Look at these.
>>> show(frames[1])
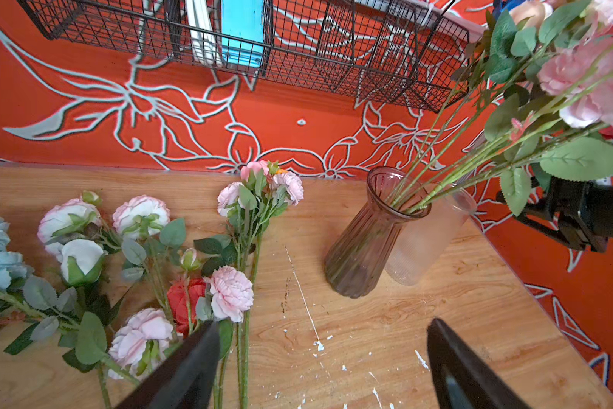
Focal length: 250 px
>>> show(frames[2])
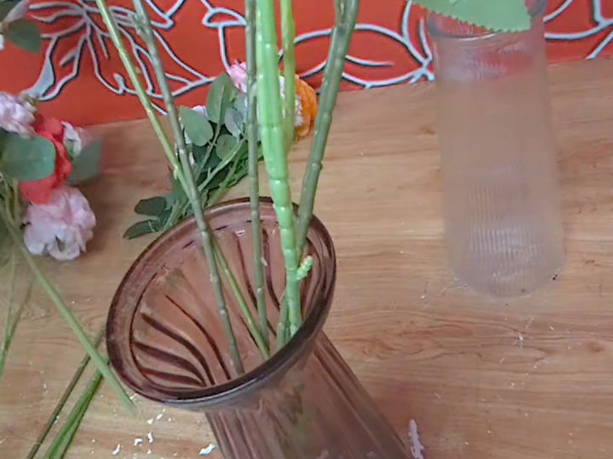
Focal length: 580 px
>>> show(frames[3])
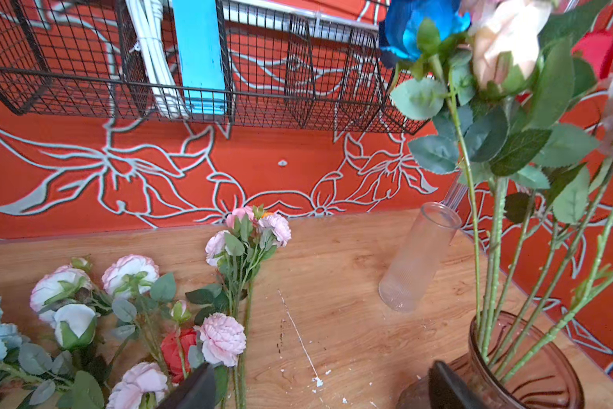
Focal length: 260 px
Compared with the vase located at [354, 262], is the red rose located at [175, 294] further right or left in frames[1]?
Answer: Left
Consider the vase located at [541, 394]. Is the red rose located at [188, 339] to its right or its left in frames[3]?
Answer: Left
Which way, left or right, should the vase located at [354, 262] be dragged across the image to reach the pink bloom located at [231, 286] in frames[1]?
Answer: Left
